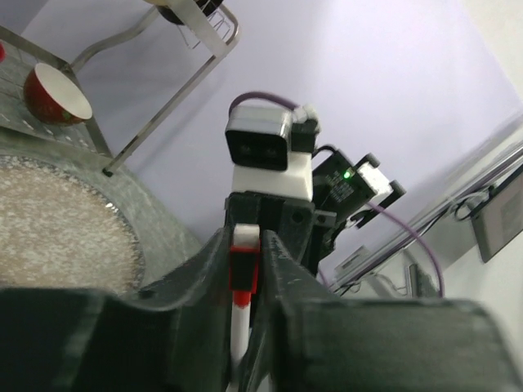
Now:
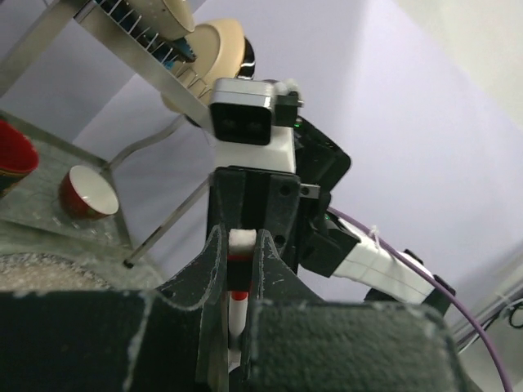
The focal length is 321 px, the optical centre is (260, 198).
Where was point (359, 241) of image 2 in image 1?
moved
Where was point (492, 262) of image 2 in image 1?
[444, 169]
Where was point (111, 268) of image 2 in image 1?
[92, 175]
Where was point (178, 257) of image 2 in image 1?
[155, 167]
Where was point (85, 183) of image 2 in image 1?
[53, 84]
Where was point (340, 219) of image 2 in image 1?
moved
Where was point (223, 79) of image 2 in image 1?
moved
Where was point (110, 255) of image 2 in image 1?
[88, 163]
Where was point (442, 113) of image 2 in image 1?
[420, 23]
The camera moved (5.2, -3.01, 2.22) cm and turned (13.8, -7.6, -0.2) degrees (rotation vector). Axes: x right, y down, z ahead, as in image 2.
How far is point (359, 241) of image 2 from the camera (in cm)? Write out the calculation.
Same point in image 1: it moved, so can't triangulate
Depth by eye ~ 34.8 cm
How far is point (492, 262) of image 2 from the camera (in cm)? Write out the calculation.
Same point in image 1: (444, 169)
Lens distortion: small
Without the rotation = (444, 169) rotated by (-13.8, 7.6, 0.2) degrees = (507, 249)
Disparity in x = 507 - 492 = 15 px
Pixels from centre = 507 - 260 = 247 px
Depth = (focal length * move right - pixels from centre * move ahead) / disparity = (321 * 5.2 - 247 * 2.22) / 15 = (1669.2 - 548.34) / 15 = 1120.86 / 15 = 74.7 cm
